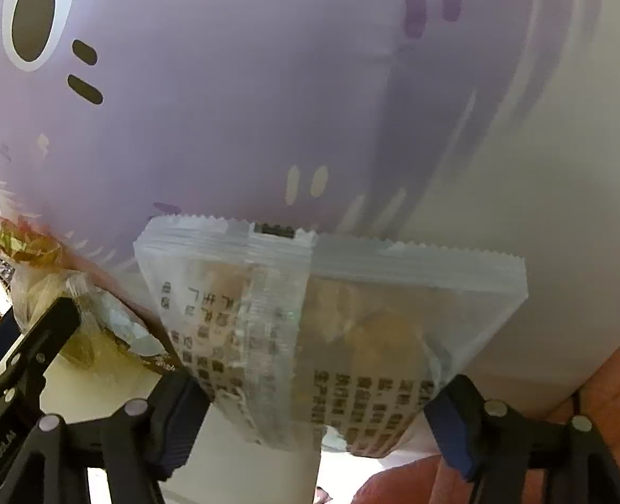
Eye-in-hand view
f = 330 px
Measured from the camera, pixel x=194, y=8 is 5 centimetres away.
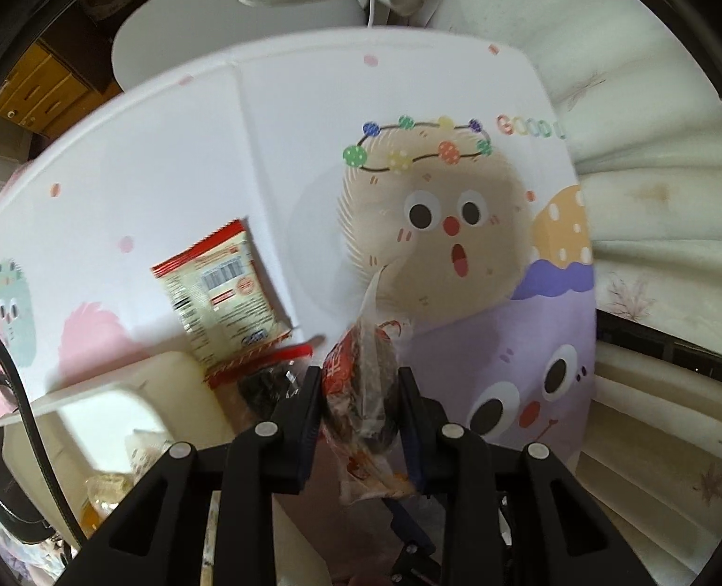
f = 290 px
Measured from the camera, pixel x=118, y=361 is 16 centimetres away.
